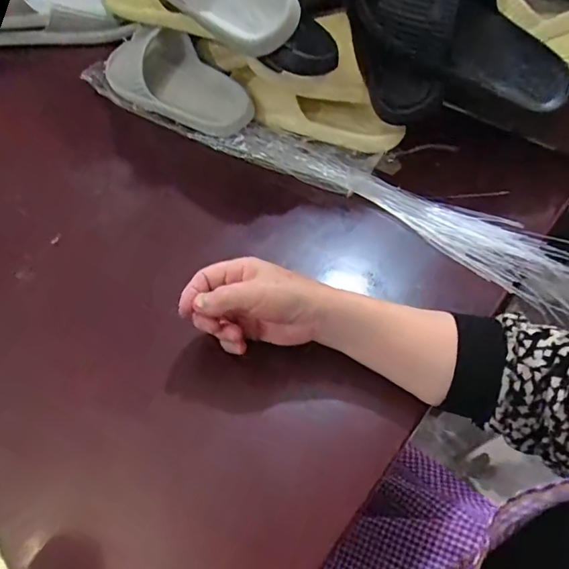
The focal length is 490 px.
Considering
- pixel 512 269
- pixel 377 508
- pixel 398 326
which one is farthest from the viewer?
pixel 377 508

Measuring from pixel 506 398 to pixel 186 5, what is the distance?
51.4 centimetres

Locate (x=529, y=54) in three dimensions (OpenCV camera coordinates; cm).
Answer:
(26.9, -25.3, 53.9)

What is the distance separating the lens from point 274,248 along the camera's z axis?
23.86 inches

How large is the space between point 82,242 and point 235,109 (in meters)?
0.269

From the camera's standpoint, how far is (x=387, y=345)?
1.360 feet

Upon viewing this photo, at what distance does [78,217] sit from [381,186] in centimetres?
39.2

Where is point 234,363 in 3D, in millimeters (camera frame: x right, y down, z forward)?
(-45, 72, 447)

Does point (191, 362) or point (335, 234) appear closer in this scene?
point (191, 362)

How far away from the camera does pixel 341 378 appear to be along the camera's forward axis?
43.9 centimetres

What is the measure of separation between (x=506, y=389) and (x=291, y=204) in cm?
33.1

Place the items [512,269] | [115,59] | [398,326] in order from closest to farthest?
[398,326], [512,269], [115,59]

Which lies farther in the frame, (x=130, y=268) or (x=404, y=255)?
(x=130, y=268)

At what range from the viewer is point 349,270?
59.1 centimetres

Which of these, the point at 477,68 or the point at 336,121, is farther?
the point at 336,121

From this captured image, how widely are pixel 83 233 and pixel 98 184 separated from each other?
6.9 cm

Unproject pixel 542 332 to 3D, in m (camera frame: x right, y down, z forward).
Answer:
(0.205, 0.038, 0.389)

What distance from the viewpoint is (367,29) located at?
24.27 inches

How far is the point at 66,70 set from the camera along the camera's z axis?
0.732 m

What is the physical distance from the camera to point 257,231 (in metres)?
0.601

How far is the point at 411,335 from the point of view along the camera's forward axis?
1.352ft

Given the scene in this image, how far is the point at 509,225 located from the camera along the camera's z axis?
1.811 feet

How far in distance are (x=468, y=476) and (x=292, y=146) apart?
0.858 metres
